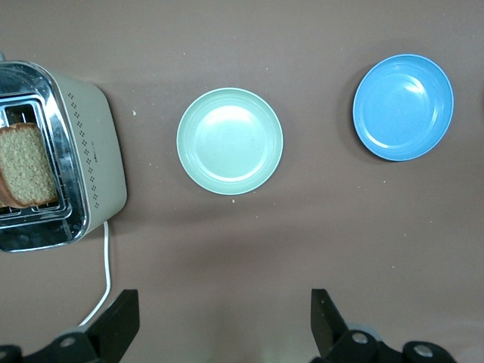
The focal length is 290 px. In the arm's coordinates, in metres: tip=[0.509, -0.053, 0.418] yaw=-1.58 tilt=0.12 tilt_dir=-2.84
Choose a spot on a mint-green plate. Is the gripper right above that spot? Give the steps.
Mint-green plate: pixel (229, 138)
Going straight down, the gripper lands at: (231, 174)
Gap right in the image ≈ -0.003 m
Gap up in the image ≈ 0.071 m
Image right, in the arm's axes = (cos(yaw), sin(yaw)) = (cos(-1.58), sin(-1.58)) = (-0.009, -1.000)
Image up, in the arm's axes = (-sin(yaw), cos(yaw)) = (1.000, -0.009)
Move = gap right × image right + gap up × image up = -0.003 × (-0.009, -1.000) + 0.071 × (1.000, -0.009) = (0.071, 0.002) m
Goal = tip + move = (0.509, -0.053) + (0.071, 0.002) = (0.580, -0.051) m
Distance to move = √(0.071² + 0.002²) = 0.071 m
Lined up (within 0.02 m)? 0.071 ≥ 0.02, so no
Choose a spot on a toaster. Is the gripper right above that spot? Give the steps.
Toaster: pixel (69, 110)
Going straight down, the gripper lands at: (231, 174)
Gap right in the image ≈ -0.215 m
Gap up in the image ≈ 0.119 m
Image right, in the arm's axes = (cos(yaw), sin(yaw)) = (cos(-1.58), sin(-1.58)) = (-0.009, -1.000)
Image up, in the arm's axes = (-sin(yaw), cos(yaw)) = (1.000, -0.009)
Move = gap right × image right + gap up × image up = -0.215 × (-0.009, -1.000) + 0.119 × (1.000, -0.009) = (0.121, 0.214) m
Goal = tip + move = (0.509, -0.053) + (0.121, 0.214) = (0.630, 0.161) m
Distance to move = √(0.121² + 0.214²) = 0.246 m
Lined up (within 0.02 m)? 0.246 ≥ 0.02, so no
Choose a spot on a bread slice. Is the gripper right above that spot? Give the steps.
Bread slice: pixel (27, 185)
Going straight down, the gripper lands at: (231, 174)
Gap right in the image ≈ -0.256 m
Gap up in the image ≈ 0.024 m (measured parallel to the ground, though from here the point appears below the landing spot)
Image right, in the arm's axes = (cos(yaw), sin(yaw)) = (cos(-1.58), sin(-1.58)) = (-0.009, -1.000)
Image up, in the arm's axes = (-sin(yaw), cos(yaw)) = (1.000, -0.009)
Move = gap right × image right + gap up × image up = -0.256 × (-0.009, -1.000) + 0.024 × (1.000, -0.009) = (0.026, 0.256) m
Goal = tip + move = (0.509, -0.053) + (0.026, 0.256) = (0.535, 0.203) m
Distance to move = √(0.026² + 0.256²) = 0.257 m
Lined up (within 0.02 m)? 0.257 ≥ 0.02, so no
